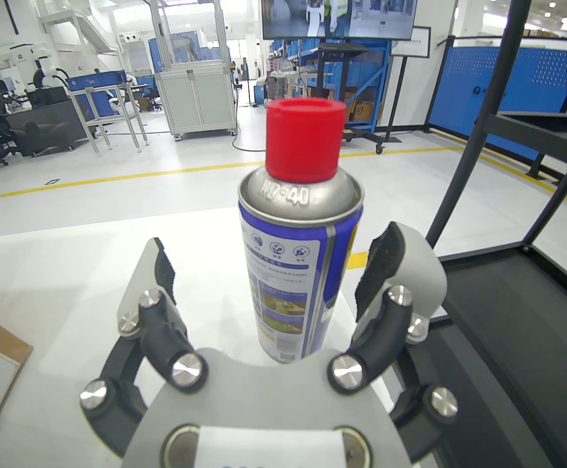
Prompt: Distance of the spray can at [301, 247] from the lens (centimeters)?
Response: 9.4

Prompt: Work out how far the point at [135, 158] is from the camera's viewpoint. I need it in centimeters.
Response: 253.3

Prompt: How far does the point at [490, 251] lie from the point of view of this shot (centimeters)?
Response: 53.0

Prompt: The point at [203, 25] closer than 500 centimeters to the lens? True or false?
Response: True

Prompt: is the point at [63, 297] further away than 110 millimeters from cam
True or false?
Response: True

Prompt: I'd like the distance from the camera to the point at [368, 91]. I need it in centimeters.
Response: 255.9

